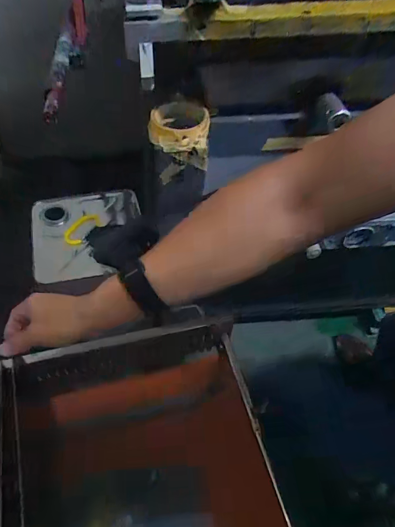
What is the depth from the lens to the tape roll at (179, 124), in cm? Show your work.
Edge pixels: (147, 127), (209, 127)
Real span parallel to the image plane ≈ 9.4 cm
Span in the image = 209 - 147 = 62 px
Focal length ≈ 350 px
Distance = focal length * real span / span in the image = 350 * 9.4 / 62 = 53.1 cm
